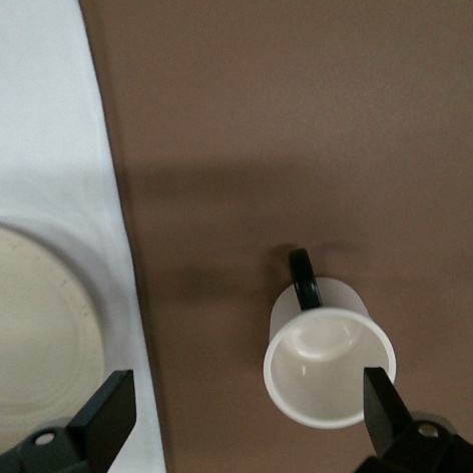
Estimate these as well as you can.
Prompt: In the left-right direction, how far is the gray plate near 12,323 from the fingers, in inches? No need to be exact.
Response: left: 9 in

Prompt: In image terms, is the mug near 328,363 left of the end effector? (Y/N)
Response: N

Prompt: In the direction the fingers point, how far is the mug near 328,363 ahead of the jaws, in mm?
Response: 186 mm

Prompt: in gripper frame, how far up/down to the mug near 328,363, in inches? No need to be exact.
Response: down: 3 in

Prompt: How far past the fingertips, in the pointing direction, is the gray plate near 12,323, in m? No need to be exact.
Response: 0.19 m

